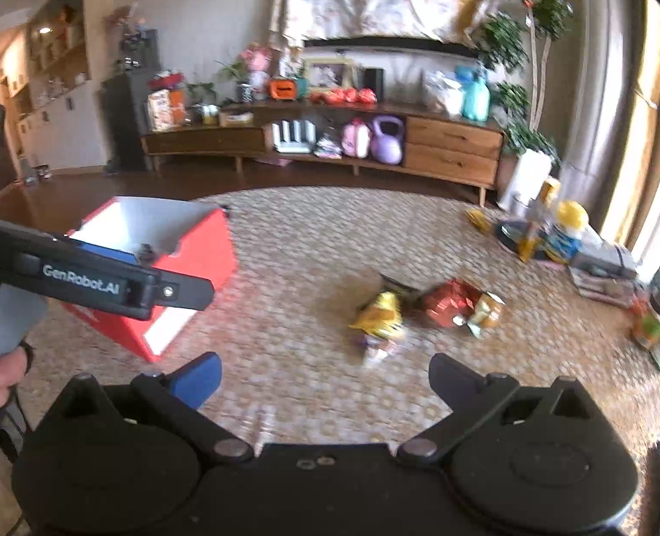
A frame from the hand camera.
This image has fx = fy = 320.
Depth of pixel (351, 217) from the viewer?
2.0ft
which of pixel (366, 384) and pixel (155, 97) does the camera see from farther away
pixel (155, 97)
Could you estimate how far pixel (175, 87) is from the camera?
6.7ft
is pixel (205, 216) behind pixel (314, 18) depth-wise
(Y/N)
N
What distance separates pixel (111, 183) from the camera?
7.4ft
